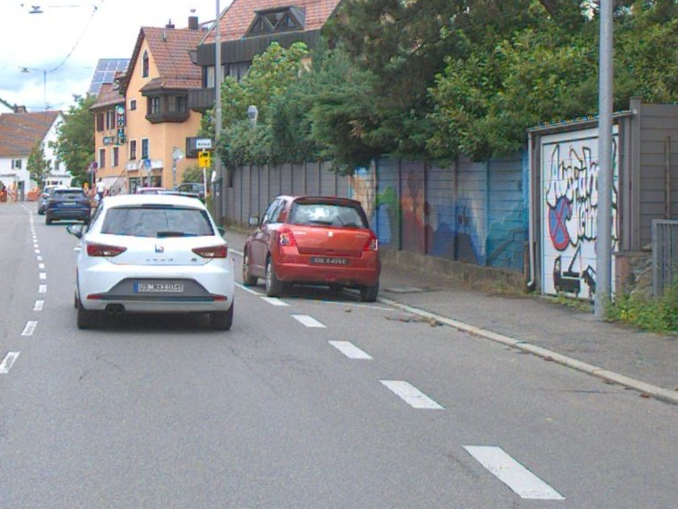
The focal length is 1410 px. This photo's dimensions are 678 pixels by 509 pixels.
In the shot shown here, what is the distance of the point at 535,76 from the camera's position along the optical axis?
2138 cm

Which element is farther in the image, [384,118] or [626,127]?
[384,118]

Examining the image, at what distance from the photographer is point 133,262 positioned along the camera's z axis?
47.7 feet

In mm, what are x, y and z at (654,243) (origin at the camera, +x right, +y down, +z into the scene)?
(4024, -146, 18264)

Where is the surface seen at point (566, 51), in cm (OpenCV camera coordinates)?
(340, -290, 2125)

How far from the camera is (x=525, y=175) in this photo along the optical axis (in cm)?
2162

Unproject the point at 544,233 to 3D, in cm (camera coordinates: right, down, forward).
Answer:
(302, -30, 2107)

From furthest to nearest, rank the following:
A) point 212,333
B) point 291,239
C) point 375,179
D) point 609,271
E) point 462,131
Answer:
point 375,179
point 462,131
point 291,239
point 609,271
point 212,333

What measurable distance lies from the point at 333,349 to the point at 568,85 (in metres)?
8.37

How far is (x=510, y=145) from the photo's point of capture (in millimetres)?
21361

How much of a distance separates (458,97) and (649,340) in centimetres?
760

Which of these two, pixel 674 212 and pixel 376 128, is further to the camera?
pixel 376 128

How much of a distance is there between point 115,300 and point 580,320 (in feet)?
20.3

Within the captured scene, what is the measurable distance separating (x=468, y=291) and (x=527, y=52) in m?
3.70

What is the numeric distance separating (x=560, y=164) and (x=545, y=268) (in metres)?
1.51

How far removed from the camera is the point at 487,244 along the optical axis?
23.5 metres

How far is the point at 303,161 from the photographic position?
3762 centimetres

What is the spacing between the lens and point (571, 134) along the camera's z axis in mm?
20132

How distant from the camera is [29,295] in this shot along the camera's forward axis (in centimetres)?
2024

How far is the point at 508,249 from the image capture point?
22623 mm

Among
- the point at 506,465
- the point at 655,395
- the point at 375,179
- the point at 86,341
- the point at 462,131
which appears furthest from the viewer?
the point at 375,179

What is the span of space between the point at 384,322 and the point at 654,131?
13.8 ft

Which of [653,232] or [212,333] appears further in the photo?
[653,232]
